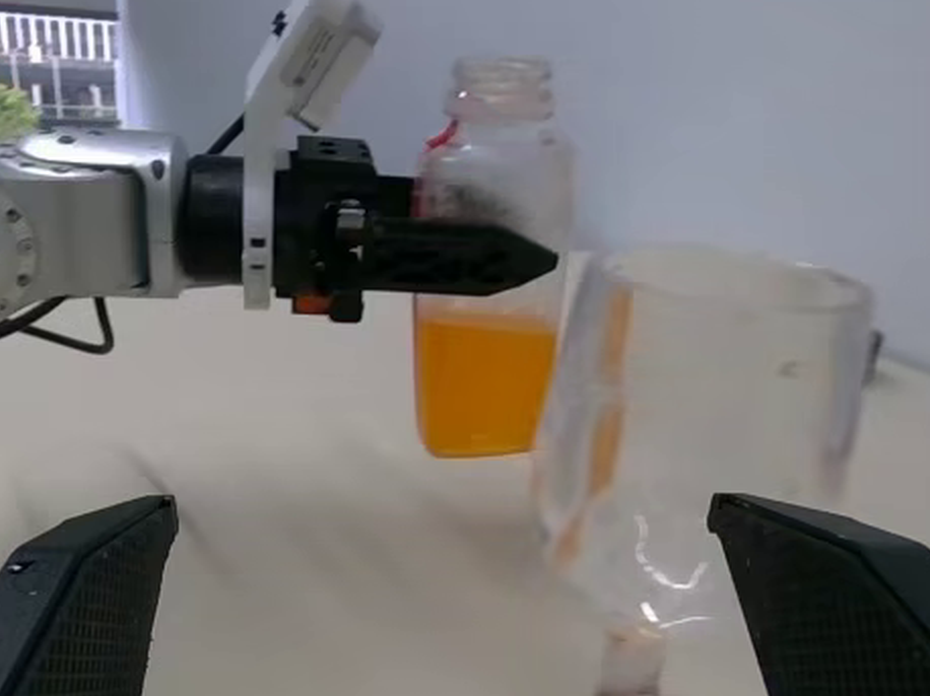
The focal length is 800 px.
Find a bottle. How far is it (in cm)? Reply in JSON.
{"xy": [498, 169], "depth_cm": 31.3}
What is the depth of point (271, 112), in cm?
29.4
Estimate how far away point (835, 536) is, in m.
0.08
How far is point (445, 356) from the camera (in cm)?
35.1
